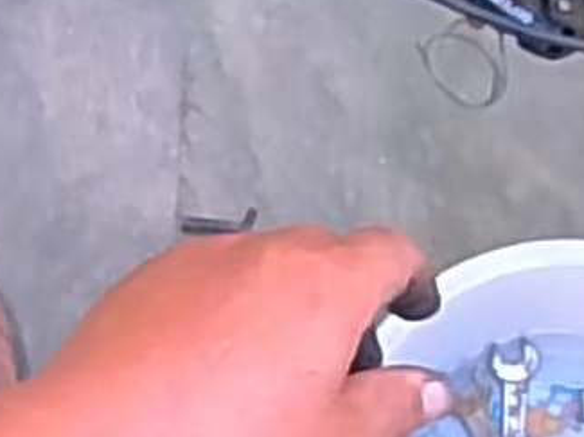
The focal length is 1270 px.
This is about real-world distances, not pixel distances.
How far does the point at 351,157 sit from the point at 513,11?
24.7 cm

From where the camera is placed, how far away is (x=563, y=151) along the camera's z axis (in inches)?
31.05

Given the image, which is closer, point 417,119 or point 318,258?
point 318,258

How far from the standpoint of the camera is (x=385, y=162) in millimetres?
793

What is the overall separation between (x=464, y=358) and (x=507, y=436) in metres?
0.051

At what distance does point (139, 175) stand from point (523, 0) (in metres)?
0.310

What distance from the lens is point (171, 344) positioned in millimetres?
325

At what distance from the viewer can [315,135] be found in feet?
2.623

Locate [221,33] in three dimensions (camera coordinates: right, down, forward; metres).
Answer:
(-0.045, -0.116, 0.812)

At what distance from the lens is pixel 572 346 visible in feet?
2.492

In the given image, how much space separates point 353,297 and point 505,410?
424mm

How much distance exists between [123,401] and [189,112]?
1.677 ft

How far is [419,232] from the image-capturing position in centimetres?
78.6

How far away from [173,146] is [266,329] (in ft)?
1.586

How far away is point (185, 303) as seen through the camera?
0.339m

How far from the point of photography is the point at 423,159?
79.1 centimetres

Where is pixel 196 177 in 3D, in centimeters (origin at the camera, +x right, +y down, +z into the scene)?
(-6.0, -2.6, 80.3)

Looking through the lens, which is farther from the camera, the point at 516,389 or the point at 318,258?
the point at 516,389

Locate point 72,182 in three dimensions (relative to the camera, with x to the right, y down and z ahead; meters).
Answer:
(-0.139, -0.023, 0.800)

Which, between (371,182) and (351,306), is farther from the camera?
(371,182)

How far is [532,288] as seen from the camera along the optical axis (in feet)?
2.507
